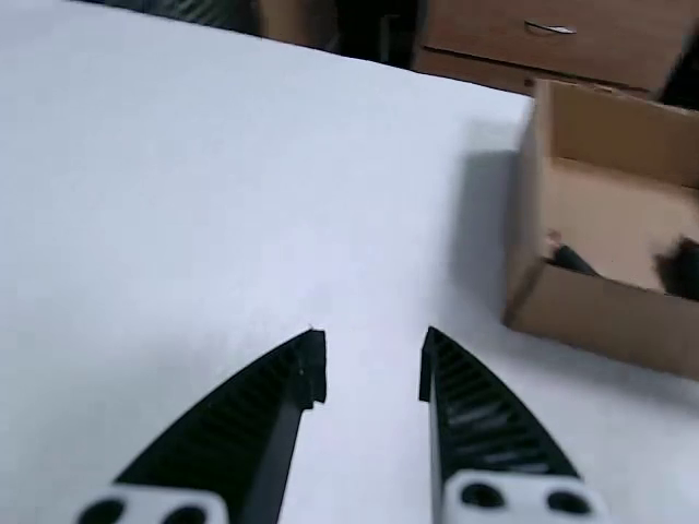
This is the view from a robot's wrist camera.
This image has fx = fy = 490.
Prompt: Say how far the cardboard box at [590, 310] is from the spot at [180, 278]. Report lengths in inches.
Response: approximately 7.5 inches

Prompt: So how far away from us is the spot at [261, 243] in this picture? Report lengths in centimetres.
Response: approximately 26.3 centimetres

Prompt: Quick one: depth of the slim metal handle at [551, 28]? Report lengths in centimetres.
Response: approximately 99.4 centimetres

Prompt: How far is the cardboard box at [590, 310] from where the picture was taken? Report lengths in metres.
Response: approximately 0.218 metres

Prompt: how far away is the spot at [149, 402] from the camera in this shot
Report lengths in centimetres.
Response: approximately 20.2 centimetres

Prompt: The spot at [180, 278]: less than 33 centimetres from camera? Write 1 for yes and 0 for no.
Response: 1

